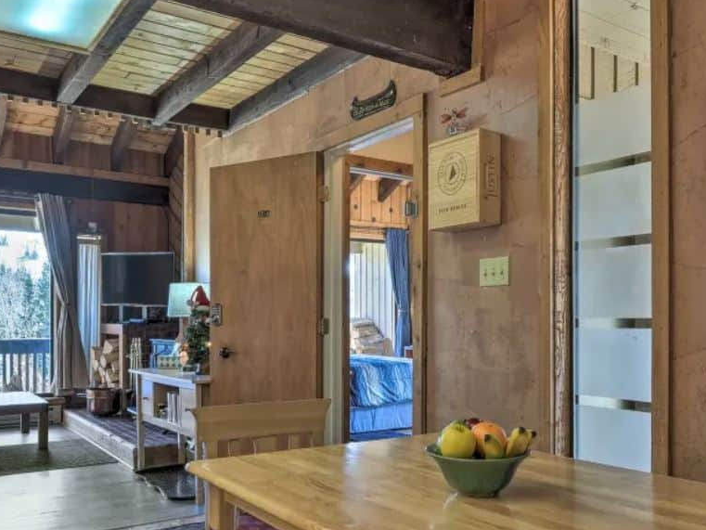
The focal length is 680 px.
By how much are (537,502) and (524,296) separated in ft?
4.51

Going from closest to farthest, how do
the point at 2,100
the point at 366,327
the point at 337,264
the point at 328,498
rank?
the point at 328,498 < the point at 337,264 < the point at 2,100 < the point at 366,327

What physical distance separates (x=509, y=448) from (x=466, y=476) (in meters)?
0.12

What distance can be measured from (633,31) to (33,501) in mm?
4110

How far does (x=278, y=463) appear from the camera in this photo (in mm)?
1809

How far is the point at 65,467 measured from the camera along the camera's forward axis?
5136 millimetres

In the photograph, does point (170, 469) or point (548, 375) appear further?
point (170, 469)

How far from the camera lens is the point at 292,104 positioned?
4616 millimetres

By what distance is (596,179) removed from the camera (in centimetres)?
250

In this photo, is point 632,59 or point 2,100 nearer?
point 632,59

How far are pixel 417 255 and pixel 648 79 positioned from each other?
1273 mm

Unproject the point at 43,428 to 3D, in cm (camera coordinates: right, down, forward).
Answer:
(-254, 136, 563)

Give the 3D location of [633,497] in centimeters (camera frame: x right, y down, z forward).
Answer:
(62, 51, 143)

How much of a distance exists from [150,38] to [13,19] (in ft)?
2.30

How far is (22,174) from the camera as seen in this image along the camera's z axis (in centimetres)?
756

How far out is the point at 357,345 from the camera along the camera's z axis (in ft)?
27.3

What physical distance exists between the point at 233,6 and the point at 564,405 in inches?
71.8

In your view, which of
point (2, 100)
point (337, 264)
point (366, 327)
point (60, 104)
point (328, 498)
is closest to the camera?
point (328, 498)

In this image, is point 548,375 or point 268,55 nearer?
point 548,375

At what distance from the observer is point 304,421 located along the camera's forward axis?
2.31 meters

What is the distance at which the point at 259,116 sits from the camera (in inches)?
196

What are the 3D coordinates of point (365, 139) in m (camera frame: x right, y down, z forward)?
(0.08, -0.67, 3.82)

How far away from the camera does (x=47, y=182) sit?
302 inches
